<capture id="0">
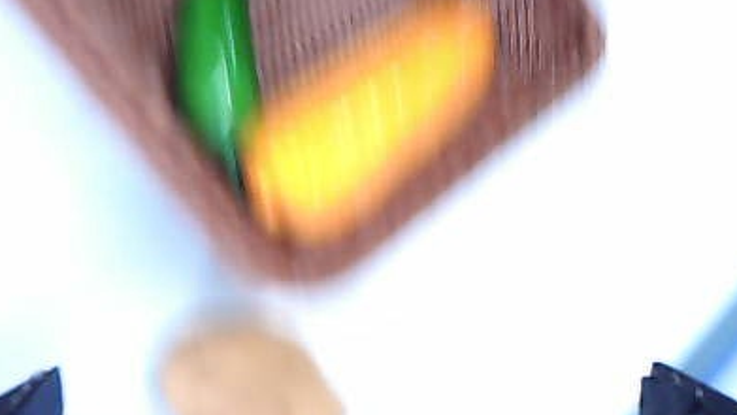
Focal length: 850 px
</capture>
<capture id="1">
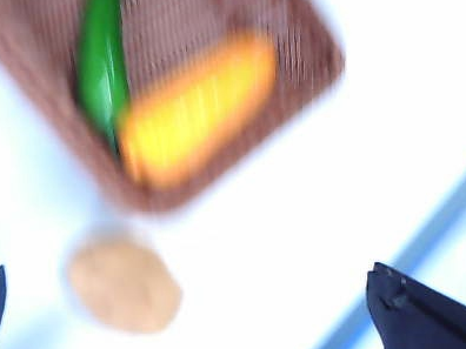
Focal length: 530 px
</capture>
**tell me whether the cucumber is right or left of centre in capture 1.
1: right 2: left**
2: left

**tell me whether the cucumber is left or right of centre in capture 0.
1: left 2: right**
1: left

